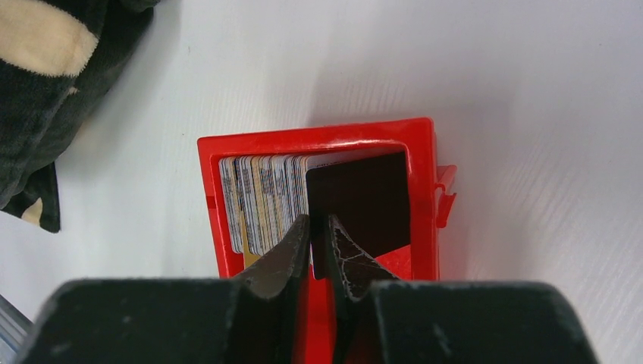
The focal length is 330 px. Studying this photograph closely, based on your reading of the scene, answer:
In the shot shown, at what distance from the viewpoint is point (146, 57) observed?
28.3 centimetres

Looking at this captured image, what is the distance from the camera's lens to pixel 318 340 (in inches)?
9.46

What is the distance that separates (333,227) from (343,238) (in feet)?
0.040

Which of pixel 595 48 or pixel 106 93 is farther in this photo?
pixel 106 93

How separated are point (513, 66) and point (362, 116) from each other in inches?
3.32

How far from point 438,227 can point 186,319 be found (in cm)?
11.9

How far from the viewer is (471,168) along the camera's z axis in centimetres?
18.4

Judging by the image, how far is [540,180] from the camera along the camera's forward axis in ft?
0.556

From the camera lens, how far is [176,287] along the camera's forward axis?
34 millimetres

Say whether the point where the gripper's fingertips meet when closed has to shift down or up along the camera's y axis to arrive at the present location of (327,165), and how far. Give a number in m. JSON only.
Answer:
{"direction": "up", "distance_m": 0.025}

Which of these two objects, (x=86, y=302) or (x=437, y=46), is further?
(x=437, y=46)

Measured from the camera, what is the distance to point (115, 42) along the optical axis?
0.810 ft

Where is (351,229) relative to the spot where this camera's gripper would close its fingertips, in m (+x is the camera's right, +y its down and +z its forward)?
(0.016, 0.005, 0.004)

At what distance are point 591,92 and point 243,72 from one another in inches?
8.19

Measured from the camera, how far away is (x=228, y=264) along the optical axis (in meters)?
0.181

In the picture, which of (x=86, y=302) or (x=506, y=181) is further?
(x=506, y=181)

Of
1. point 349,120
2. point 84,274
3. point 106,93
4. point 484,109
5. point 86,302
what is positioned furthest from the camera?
point 84,274

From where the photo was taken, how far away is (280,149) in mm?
154

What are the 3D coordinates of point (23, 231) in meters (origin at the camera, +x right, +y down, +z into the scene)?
(-0.437, 0.071, 0.478)

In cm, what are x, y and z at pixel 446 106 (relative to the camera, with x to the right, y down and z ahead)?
(7.1, -4.3, 18.3)

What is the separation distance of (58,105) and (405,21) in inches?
9.87

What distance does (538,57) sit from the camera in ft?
0.521

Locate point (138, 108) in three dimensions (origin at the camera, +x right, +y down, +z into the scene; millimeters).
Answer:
(-169, -69, 304)

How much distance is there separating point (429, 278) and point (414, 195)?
0.036 m

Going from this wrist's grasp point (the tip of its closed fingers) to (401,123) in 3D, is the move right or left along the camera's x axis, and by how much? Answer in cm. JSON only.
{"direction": "right", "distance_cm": 3.3}

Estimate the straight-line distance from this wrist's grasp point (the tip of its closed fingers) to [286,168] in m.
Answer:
0.027

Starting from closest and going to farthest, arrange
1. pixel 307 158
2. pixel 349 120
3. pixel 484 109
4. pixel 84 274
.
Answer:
pixel 307 158
pixel 484 109
pixel 349 120
pixel 84 274
